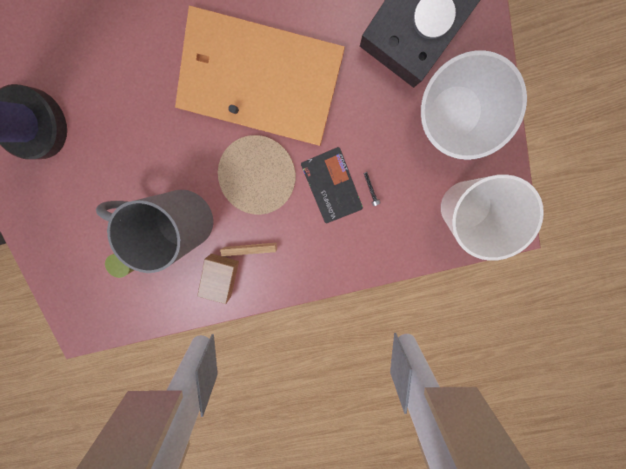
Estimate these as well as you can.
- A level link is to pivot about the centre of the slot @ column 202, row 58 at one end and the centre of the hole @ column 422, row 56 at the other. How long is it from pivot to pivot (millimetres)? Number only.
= 247
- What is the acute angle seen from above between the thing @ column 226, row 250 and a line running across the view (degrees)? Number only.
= 6
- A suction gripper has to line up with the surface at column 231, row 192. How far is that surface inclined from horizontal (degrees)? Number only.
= 0
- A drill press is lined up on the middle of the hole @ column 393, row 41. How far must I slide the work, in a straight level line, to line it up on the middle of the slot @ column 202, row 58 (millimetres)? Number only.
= 216
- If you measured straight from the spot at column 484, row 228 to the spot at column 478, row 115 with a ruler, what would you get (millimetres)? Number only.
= 135
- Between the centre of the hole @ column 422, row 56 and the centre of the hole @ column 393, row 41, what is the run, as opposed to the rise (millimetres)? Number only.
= 34
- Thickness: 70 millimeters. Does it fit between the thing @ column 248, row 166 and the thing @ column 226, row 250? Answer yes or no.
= no
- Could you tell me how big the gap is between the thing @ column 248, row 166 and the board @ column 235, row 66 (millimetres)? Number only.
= 6
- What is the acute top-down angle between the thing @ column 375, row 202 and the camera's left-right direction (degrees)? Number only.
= 68
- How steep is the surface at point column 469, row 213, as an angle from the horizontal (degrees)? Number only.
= 0
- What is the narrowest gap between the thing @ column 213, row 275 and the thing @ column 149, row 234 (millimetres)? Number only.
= 18
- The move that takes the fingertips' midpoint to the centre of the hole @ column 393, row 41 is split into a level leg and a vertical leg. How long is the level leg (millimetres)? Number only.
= 218
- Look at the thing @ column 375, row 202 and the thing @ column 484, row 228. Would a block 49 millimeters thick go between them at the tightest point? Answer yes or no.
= yes
